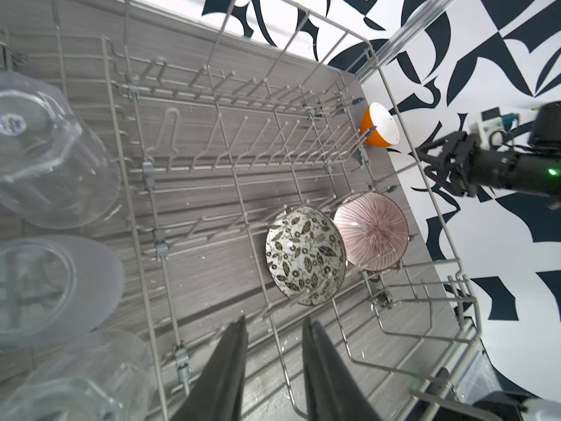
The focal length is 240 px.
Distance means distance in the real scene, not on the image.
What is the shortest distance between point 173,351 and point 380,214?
337 mm

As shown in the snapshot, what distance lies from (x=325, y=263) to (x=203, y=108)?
294mm

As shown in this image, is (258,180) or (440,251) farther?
(440,251)

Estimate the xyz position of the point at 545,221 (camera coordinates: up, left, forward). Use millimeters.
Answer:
(-21, -562, 524)

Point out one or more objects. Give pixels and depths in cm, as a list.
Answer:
- dish rack (240,167): 37.8 cm

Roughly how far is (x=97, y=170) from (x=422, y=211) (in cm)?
75.8

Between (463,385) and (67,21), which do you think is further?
(463,385)

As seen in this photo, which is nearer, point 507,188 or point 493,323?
point 507,188

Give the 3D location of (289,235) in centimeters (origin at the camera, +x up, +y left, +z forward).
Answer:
(-3.4, -1.3, 35.4)

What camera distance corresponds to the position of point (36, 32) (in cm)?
26.5

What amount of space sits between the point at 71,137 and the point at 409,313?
59.0 centimetres

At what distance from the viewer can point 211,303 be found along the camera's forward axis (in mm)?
290

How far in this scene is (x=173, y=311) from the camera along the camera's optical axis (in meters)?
0.260

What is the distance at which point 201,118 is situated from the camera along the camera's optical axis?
362 millimetres

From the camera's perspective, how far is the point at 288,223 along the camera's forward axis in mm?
345

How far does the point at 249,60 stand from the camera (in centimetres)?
47.7

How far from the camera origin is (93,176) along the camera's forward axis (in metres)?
0.179

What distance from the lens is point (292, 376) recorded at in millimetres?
308
